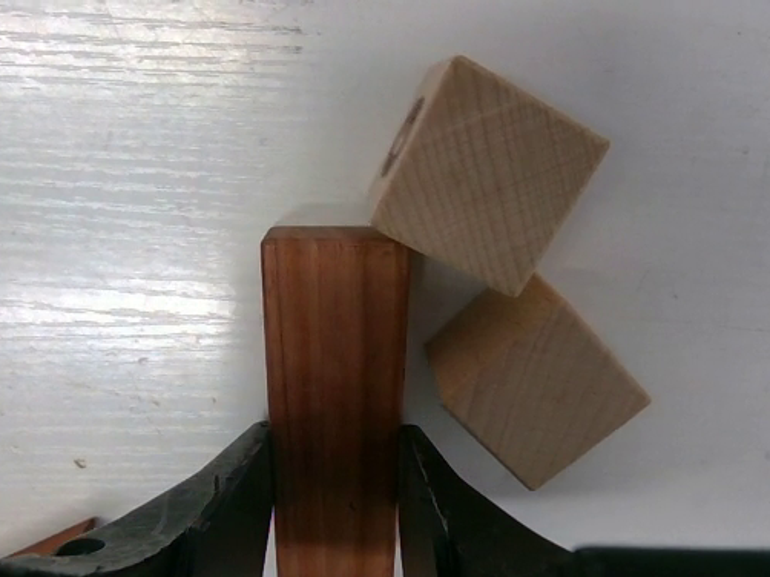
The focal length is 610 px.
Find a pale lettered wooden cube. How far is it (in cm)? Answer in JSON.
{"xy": [487, 169], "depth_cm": 9.9}
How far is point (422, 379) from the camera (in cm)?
14.5
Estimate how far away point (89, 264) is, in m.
0.133
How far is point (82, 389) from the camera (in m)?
0.145
